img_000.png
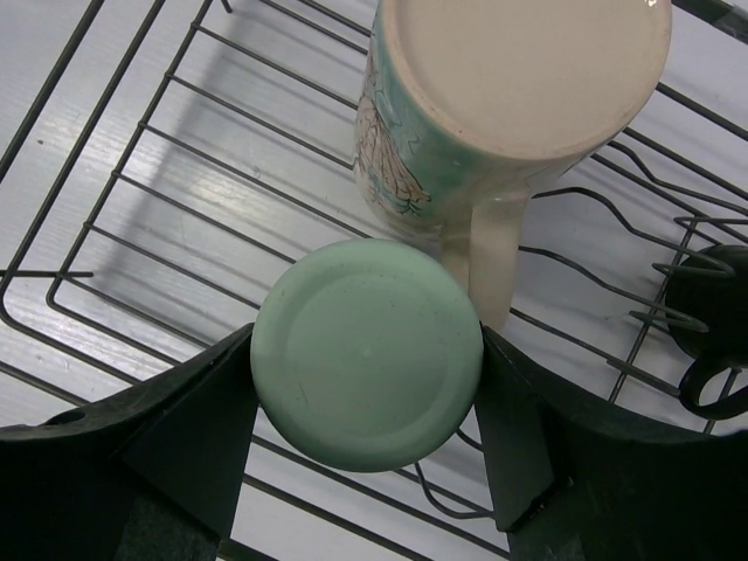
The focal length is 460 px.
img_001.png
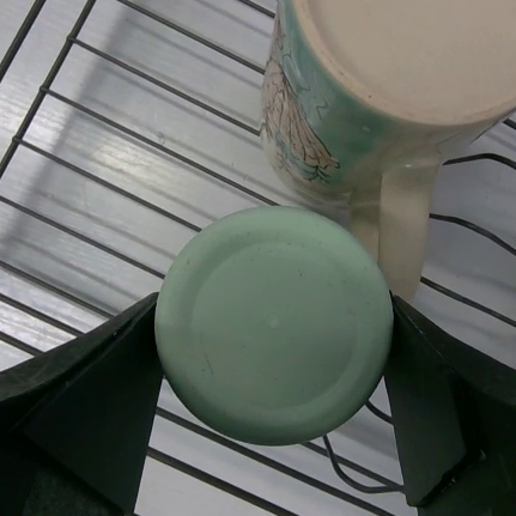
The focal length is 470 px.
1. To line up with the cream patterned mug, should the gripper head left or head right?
right
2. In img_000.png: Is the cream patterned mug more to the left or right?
right
